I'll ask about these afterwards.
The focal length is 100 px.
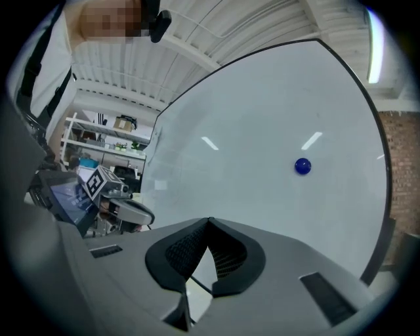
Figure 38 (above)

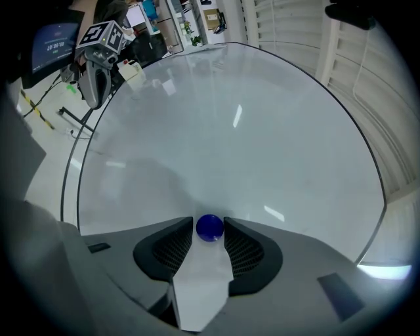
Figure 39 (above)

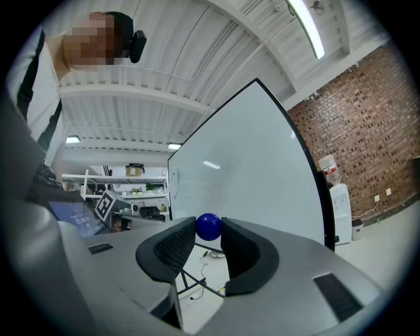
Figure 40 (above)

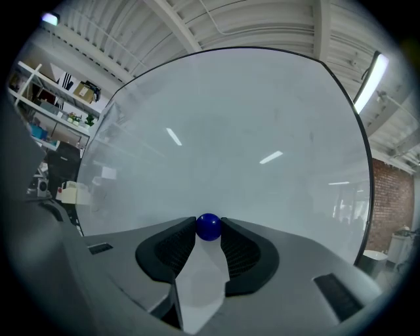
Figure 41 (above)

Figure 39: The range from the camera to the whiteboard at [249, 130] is 15.6 centimeters.
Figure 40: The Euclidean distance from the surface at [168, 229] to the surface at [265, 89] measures 72.4 centimeters.
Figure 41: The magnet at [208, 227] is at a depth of 9.6 centimeters.
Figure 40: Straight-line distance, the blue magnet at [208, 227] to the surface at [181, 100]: 219.1 centimeters.
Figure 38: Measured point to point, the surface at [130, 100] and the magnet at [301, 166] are 360.1 centimeters apart.
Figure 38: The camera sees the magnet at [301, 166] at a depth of 16.1 centimeters.
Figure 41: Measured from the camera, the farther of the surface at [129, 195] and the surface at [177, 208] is the surface at [129, 195].
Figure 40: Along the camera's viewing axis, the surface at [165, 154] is 337.4 centimeters out.
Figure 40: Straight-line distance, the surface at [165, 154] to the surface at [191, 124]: 157.8 centimeters.
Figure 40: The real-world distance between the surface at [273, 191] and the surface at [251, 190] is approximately 10.7 centimeters.
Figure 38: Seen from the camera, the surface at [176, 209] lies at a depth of 38.8 centimeters.
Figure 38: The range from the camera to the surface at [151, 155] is 72.7 centimeters.
